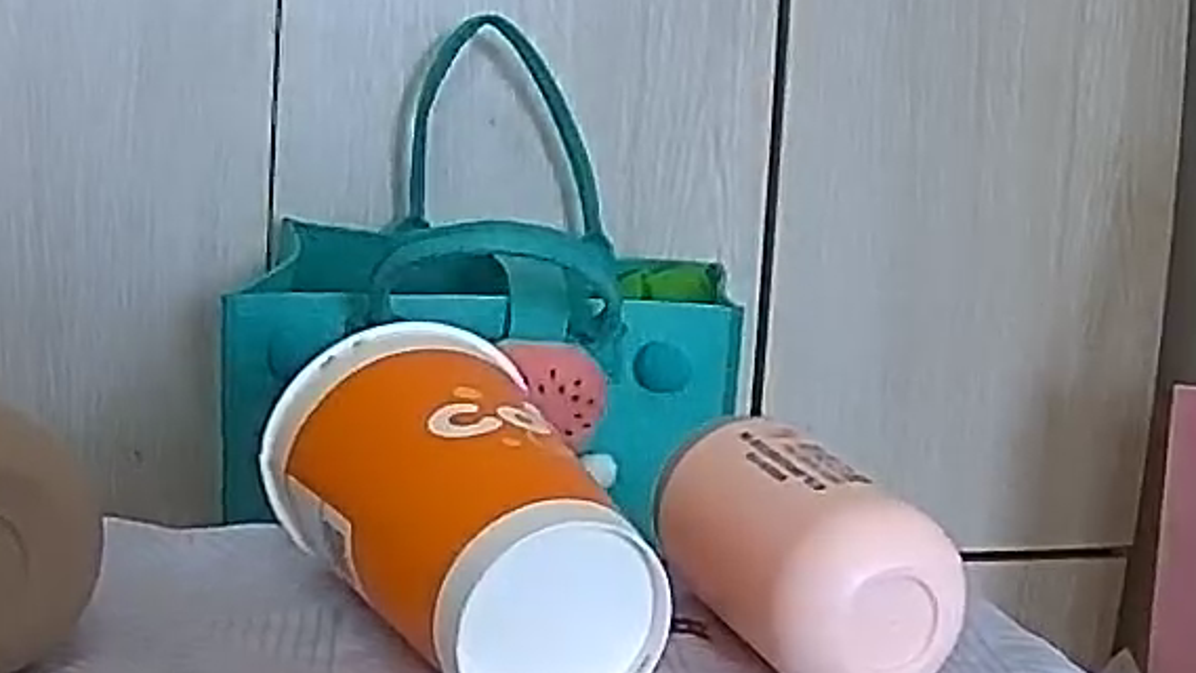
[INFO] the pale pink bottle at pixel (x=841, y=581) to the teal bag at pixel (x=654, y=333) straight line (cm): 48.5
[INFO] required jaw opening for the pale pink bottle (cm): 5.6
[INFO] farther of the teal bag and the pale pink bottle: teal bag
